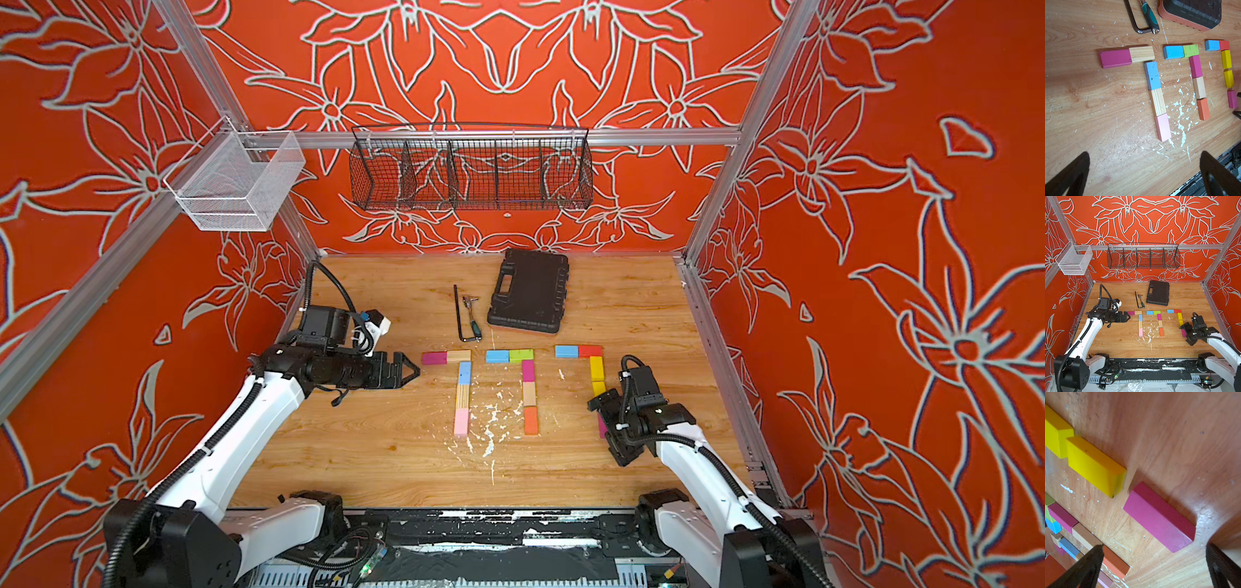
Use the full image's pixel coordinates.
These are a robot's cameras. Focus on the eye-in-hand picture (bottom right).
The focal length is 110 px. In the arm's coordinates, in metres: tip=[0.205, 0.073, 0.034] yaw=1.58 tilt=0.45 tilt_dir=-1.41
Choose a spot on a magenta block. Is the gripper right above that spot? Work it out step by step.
Magenta block: at (1159, 517)
Going straight down, the gripper lands at: (1159, 542)
Gap right in the picture ≈ -0.002 m
Gap up in the picture ≈ 0.029 m
Picture right, in the arm's axes = (cos(yaw), sin(yaw)) = (cos(1.58), sin(1.58)) = (-0.009, 1.000)
Picture up, in the arm's axes = (-sin(yaw), cos(yaw)) = (-1.000, -0.009)
Move = gap right × picture right + gap up × picture up = -0.002 × (-0.009, 1.000) + 0.029 × (-1.000, -0.009) = (-0.029, -0.002) m
Target = tip + move = (0.205, 0.073) + (-0.029, -0.002) = (0.176, 0.071) m
Distance to move = √((-0.029)² + (-0.002)²) = 0.029 m
Lined up (within 0.02 m)? 0.029 ≥ 0.02, so no
